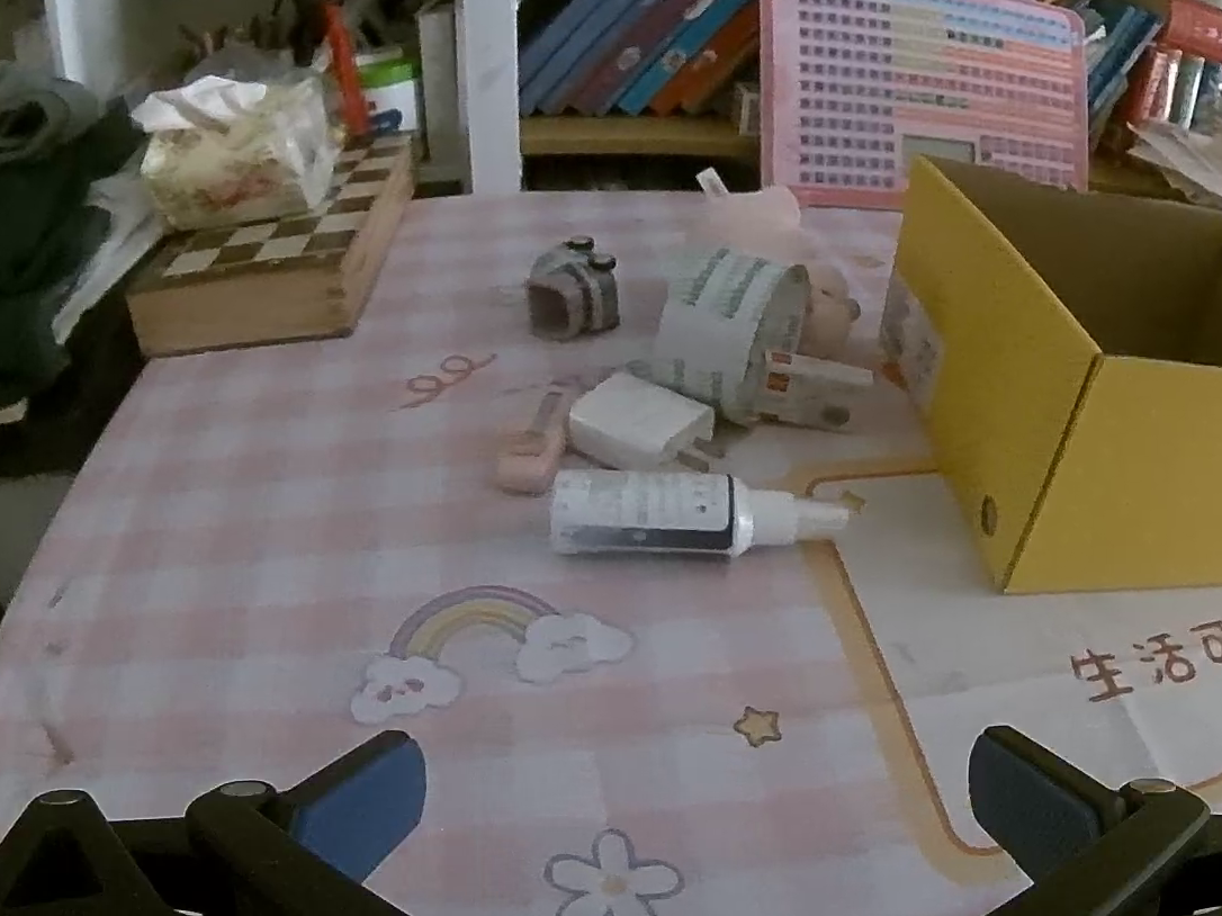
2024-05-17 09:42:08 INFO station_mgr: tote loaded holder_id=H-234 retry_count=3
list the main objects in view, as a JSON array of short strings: ["yellow open box", "white bottle", "white plug adapter", "roll with printed text", "checkered wooden box", "tissue pack", "pink board with printed grid", "books", "gripper fingers"]
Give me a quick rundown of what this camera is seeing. A gripper with blue-padded fingers is over a table with a pink and white checked cover, with a loose group of small items in the middle, including a white bottle lying on its side and a white plug adapter. An open yellow box sits on the right, and a checkered wooden box with a tissue pack on top is at the back left. Behind the table there are shelves of books and a pink board printed with a grid.
open gripper how much for the grey toy at (574, 287)? (Unit: m) Approx. 0.05 m
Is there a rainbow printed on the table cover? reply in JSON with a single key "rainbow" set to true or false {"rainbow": true}
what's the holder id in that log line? The holder id is H-234.
